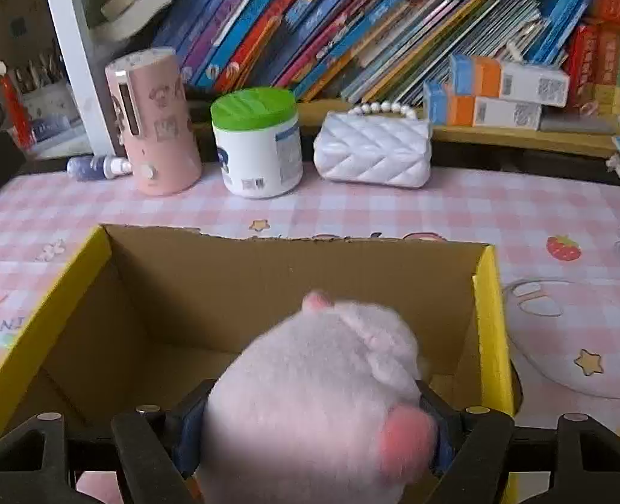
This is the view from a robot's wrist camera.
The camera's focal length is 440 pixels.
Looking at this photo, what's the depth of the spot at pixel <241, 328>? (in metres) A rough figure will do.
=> It's about 0.31 metres away.
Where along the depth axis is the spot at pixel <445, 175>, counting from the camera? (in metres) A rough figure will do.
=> Around 0.52 metres.
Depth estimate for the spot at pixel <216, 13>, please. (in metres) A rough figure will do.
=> Depth: 0.54 metres.
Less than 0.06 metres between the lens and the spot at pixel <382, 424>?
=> no
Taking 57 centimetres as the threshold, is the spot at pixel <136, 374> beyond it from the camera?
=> no
